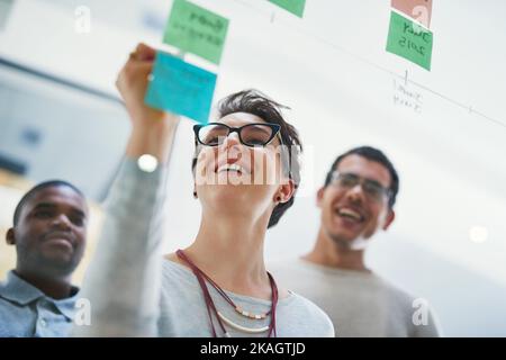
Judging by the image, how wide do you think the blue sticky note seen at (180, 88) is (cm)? about 8.4 centimeters
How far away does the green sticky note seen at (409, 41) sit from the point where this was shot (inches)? about 45.6 inches
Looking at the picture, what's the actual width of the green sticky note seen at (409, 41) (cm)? about 6.2 centimeters
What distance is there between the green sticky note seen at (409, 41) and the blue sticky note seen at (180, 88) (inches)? about 15.9 inches
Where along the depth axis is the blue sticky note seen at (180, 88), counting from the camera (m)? about 0.945 meters
